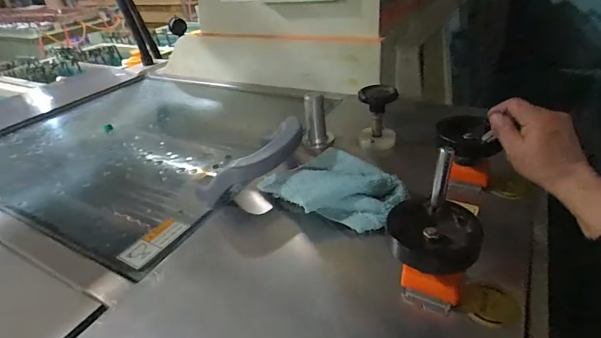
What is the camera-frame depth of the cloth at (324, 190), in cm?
58.7
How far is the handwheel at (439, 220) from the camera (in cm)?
37.9
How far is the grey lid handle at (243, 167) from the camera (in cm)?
63.8
